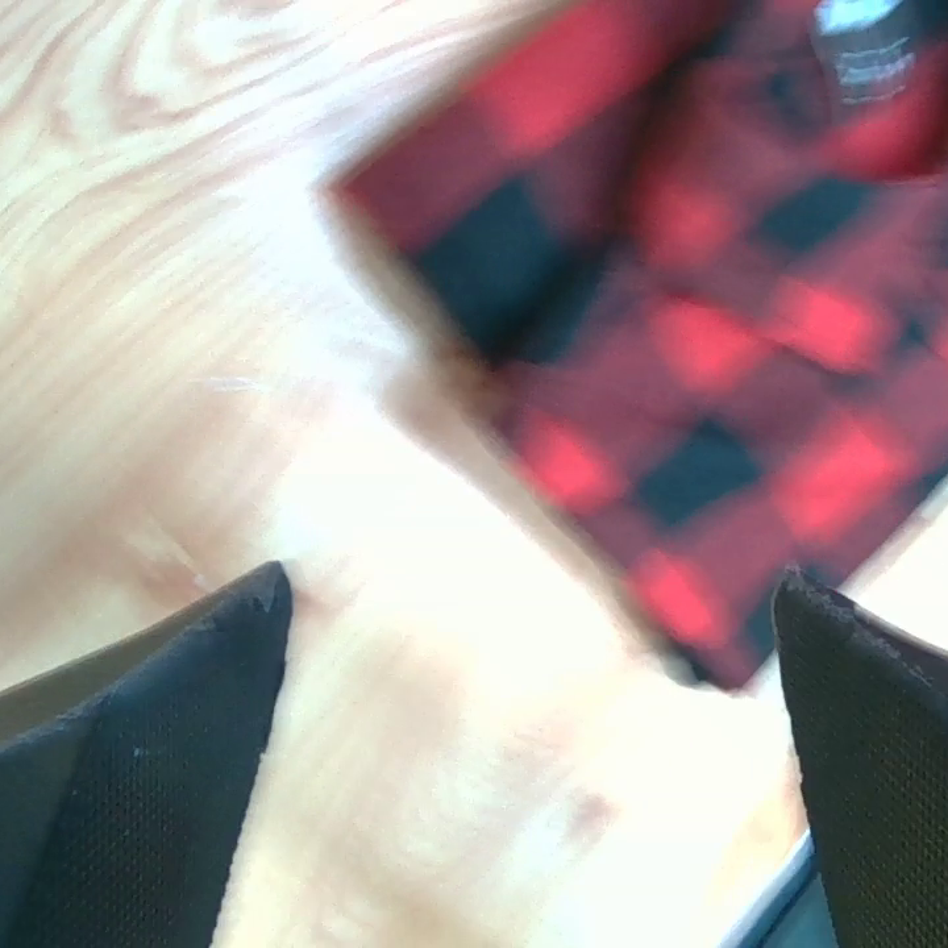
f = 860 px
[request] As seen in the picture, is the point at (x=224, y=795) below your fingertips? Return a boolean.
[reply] True
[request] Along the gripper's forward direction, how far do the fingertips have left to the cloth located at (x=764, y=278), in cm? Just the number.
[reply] 13.2
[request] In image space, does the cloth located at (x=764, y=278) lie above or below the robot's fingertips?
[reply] Above
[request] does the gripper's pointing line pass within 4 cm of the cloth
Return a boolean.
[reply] False
